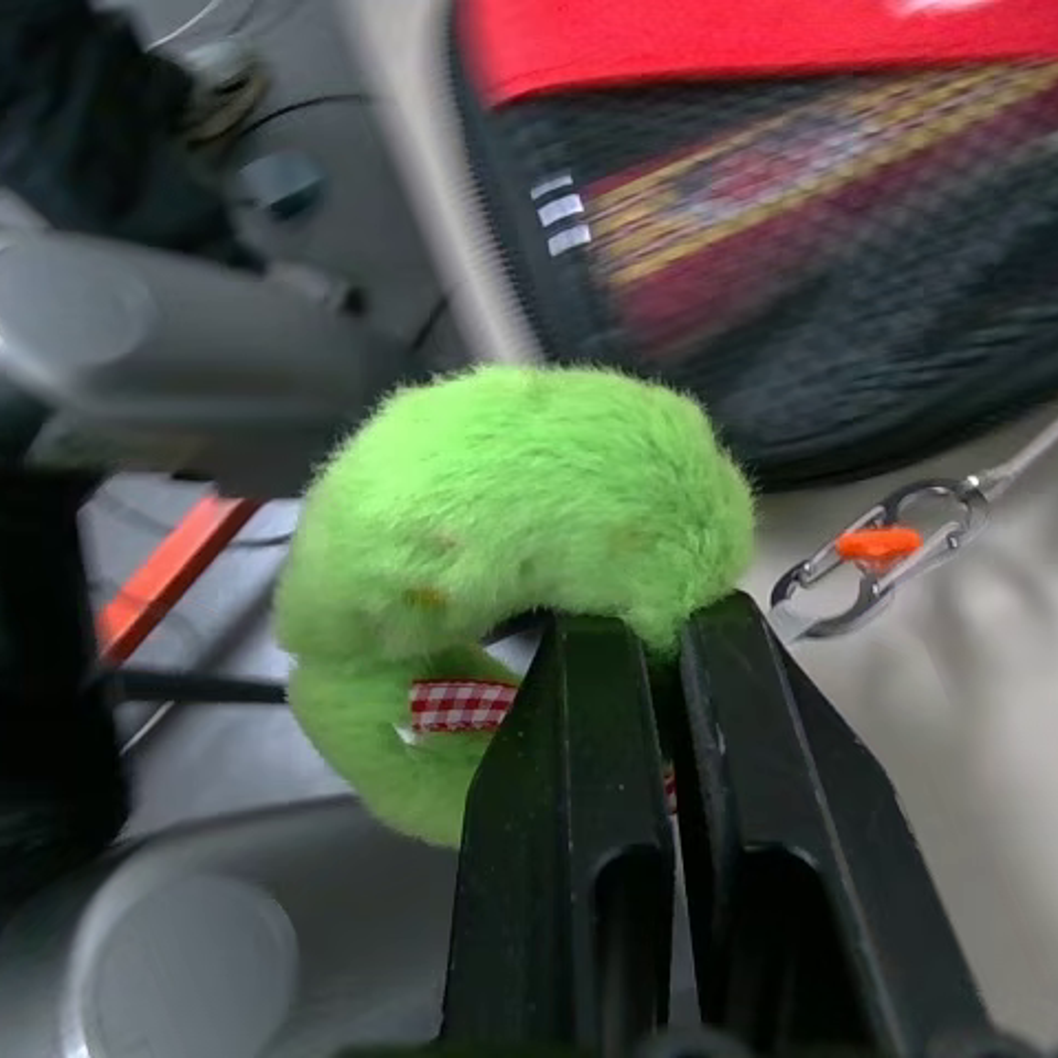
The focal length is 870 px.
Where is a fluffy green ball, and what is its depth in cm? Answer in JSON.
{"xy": [505, 532], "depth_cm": 8.4}
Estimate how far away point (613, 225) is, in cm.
15.8
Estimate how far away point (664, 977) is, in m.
0.063
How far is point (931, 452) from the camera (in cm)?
14.8
